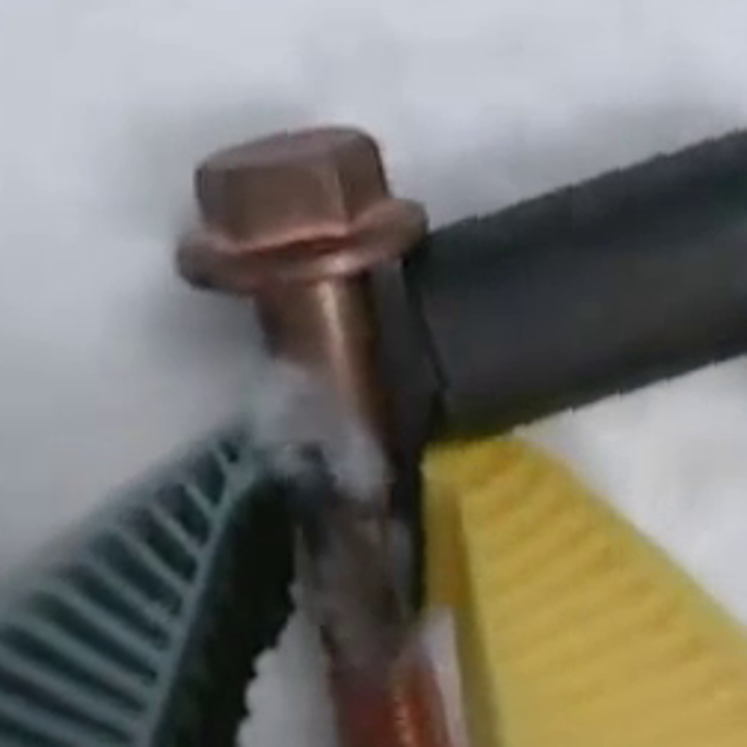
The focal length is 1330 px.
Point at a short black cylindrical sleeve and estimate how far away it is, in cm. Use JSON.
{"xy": [621, 271], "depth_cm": 10.9}
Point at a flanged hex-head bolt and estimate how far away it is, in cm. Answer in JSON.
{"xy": [297, 214], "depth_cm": 10.5}
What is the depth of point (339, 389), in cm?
10.9
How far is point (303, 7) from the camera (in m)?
0.125
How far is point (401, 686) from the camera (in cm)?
11.2
